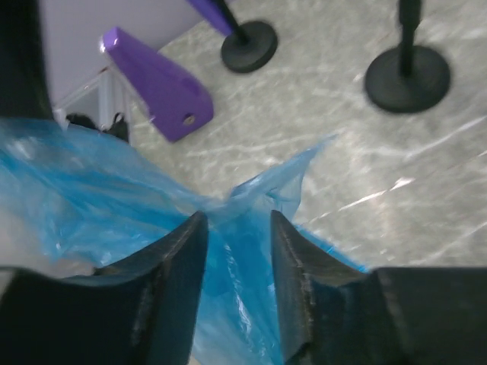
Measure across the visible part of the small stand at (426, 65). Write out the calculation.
Actual size ≈ 8.8 cm
Opposite edges: (390, 49), (449, 76)
Apparent size = √((449 - 390)² + (76 - 49)²) = 65 px
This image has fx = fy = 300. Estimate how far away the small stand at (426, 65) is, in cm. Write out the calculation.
Distance from the camera = focal length · actual size / apparent size = 300 · 8.8 / 65 = 40.6 cm
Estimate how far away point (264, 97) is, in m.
0.517
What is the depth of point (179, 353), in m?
0.093
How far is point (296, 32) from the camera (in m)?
0.534
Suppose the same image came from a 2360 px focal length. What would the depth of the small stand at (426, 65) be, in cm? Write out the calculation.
Distance from the camera = focal length · actual size / apparent size = 2360 · 8.8 / 65 = 319.5 cm
